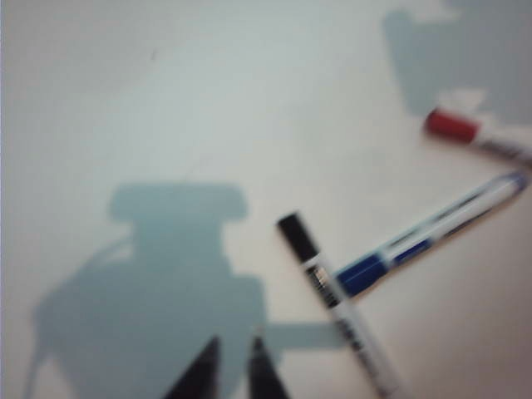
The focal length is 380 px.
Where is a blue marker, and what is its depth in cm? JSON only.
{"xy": [414, 241], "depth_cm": 24.0}
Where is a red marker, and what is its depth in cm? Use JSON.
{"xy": [444, 124], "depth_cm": 25.9}
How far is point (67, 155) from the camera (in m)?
0.259
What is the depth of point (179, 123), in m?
0.266
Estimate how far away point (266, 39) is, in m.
0.281
